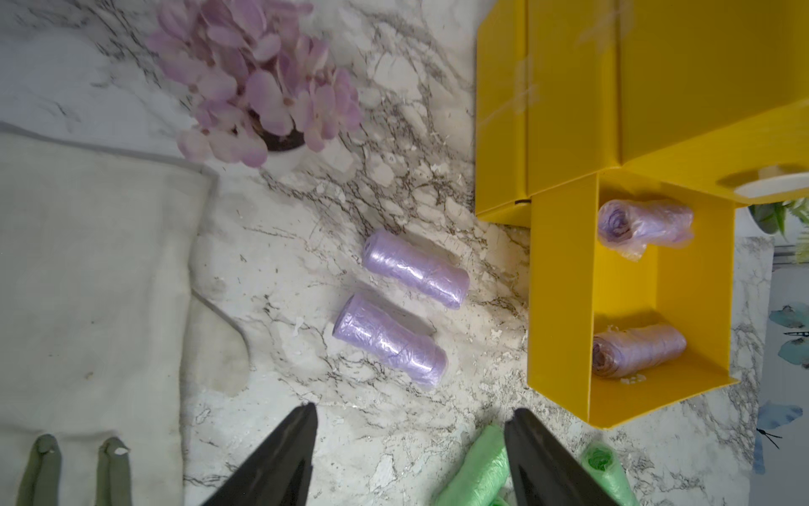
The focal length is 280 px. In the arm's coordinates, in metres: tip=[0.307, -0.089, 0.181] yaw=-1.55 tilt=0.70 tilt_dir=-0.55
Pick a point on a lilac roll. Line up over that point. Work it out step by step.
Lilac roll: pixel (366, 327)
Where the gripper would land: (329, 340)
Gap right in the image ≈ 0.023 m
Gap up in the image ≈ 0.013 m
Image right, in the arm's axes = (cos(yaw), sin(yaw)) = (cos(-1.55), sin(-1.55)) = (0.021, -1.000)
Image up, in the arm's axes = (-sin(yaw), cos(yaw)) = (1.000, 0.021)
Move = gap right * image right + gap up * image up = 0.023 * (0.021, -1.000) + 0.013 * (1.000, 0.021) = (0.013, -0.023) m
Goal = tip + move = (0.307, -0.089) + (0.013, -0.023) = (0.320, -0.112) m
Length of the move = sqrt(0.013^2 + (-0.023)^2) = 0.026 m
Lined up before moving (within 0.02 m)? 0.026 >= 0.02, so no
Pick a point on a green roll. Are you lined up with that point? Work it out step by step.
Green roll: pixel (473, 489)
Where the gripper would land: (329, 340)
Gap right in the image ≈ 0.125 m
Gap up in the image ≈ -0.129 m
Image right, in the arm's axes = (cos(yaw), sin(yaw)) = (cos(-1.55), sin(-1.55)) = (0.021, -1.000)
Image up, in the arm's axes = (-sin(yaw), cos(yaw)) = (1.000, 0.021)
Move = gap right * image right + gap up * image up = 0.125 * (0.021, -1.000) + (-0.129) * (1.000, 0.021) = (-0.126, -0.128) m
Goal = tip + move = (0.307, -0.089) + (-0.126, -0.128) = (0.181, -0.217) m
Length of the move = sqrt((-0.126)^2 + (-0.128)^2) = 0.180 m
Lined up (within 0.02 m)? 0.180 >= 0.02, so no
